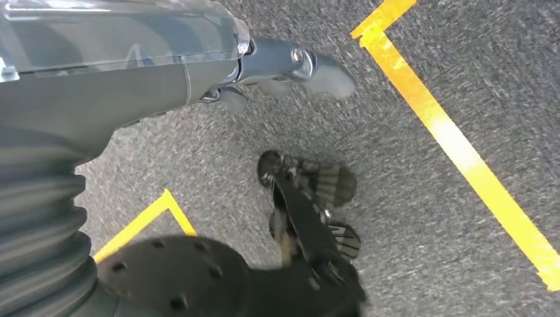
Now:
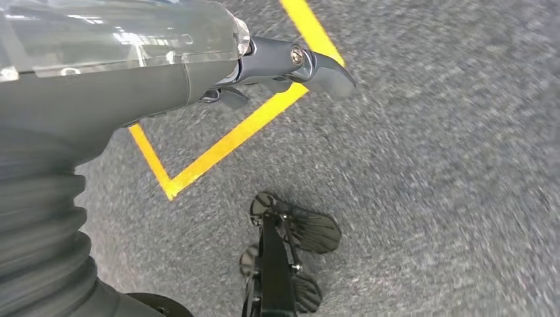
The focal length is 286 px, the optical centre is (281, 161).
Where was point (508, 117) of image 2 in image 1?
out of view
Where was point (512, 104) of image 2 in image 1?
out of view
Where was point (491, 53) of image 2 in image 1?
out of view
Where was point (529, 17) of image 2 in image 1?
out of view
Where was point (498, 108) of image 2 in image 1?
out of view
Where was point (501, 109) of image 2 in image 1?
out of view
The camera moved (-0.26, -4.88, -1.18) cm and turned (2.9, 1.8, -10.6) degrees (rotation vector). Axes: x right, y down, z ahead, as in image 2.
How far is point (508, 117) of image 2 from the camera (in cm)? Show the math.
In image 1: out of view, so can't triangulate
Depth by eye: about 17.4 cm
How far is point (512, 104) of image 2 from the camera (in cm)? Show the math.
In image 1: out of view, so can't triangulate
Depth by eye: about 17.2 cm
